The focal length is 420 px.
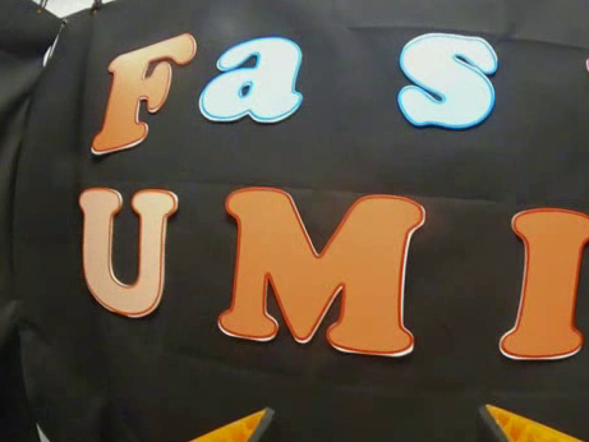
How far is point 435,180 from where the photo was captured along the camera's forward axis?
2.207ft

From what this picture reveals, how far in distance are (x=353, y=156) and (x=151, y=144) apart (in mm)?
432

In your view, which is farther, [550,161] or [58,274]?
[58,274]

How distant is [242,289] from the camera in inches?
29.14

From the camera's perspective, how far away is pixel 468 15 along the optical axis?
0.696 m

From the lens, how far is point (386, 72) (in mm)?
718

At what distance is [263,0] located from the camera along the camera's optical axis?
2.643 ft

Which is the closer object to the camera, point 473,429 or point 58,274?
point 473,429

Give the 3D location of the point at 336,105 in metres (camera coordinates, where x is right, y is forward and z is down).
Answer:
(0.072, 0.734, -0.244)

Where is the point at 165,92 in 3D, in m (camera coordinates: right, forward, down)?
(-0.296, 0.839, -0.317)

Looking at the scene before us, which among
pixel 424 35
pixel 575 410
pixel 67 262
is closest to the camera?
pixel 575 410

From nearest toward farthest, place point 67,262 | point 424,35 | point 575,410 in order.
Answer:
1. point 575,410
2. point 424,35
3. point 67,262

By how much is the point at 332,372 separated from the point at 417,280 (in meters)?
0.240

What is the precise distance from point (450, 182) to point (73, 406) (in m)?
1.062

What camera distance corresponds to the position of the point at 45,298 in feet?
2.863

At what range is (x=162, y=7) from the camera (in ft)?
2.936

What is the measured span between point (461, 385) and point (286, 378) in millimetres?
317

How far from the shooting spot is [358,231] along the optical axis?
69.3 centimetres

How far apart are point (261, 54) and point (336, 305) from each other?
1.918ft

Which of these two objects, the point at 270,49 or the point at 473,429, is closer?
the point at 473,429

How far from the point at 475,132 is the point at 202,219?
21.21 inches

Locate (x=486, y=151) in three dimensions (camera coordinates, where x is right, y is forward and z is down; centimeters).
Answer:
(33.3, 65.5, -14.3)

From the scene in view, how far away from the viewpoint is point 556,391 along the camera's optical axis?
0.569m
